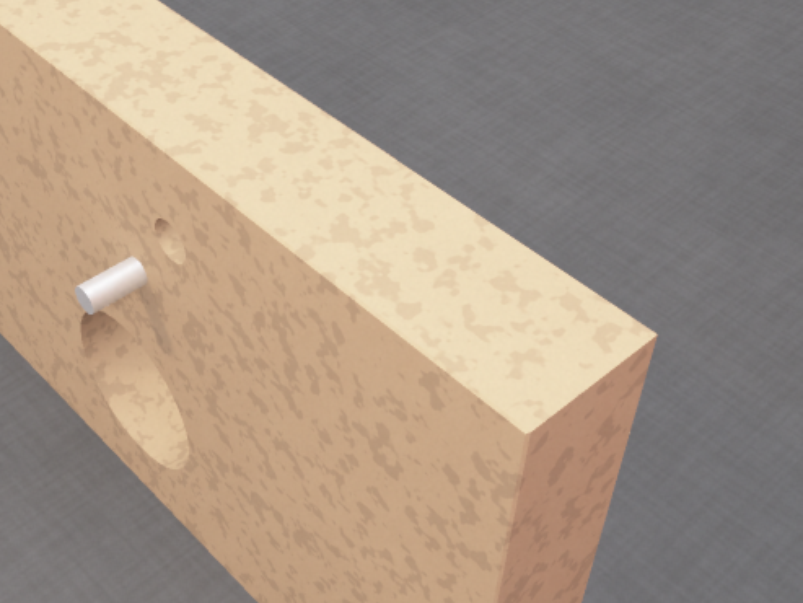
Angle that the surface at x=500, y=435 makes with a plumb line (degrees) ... 0
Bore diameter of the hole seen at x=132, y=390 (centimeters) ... 5
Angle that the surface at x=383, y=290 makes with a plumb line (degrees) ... 90
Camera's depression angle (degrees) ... 45
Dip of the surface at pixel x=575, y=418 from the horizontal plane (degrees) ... 90
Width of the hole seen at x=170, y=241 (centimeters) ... 1
